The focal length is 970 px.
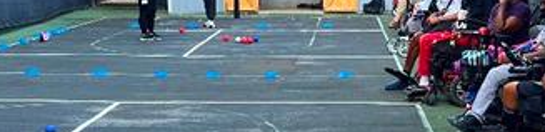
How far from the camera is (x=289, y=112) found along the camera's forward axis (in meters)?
8.78

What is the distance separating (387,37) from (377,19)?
3823mm

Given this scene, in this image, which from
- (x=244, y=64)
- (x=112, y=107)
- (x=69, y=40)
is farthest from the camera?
(x=69, y=40)

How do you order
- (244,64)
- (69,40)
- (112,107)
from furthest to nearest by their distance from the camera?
(69,40) > (244,64) > (112,107)

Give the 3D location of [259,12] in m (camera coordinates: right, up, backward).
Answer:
(-0.30, 1.20, -21.78)

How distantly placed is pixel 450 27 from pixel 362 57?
9.91 ft

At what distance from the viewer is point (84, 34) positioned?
16905 millimetres

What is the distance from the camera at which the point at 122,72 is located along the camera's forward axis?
38.6 feet

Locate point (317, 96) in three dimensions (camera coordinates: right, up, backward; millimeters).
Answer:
(448, -300, -9768)

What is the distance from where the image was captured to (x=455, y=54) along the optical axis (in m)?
8.89

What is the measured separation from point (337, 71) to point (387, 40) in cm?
378

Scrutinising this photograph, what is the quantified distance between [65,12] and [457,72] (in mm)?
14431

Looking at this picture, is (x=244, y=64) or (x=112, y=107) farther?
(x=244, y=64)

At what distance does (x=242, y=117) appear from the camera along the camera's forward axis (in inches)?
336

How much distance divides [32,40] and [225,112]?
788 cm

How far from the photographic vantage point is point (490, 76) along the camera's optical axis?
22.5 ft

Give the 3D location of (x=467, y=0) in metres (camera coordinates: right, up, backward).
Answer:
(1.95, 0.65, -9.82)

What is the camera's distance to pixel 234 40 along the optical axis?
51.1ft

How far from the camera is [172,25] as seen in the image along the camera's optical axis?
18.8 meters

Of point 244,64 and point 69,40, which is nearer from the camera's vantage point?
point 244,64

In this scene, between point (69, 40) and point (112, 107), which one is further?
point (69, 40)

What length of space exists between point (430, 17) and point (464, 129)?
12.6 feet

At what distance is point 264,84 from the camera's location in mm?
10699
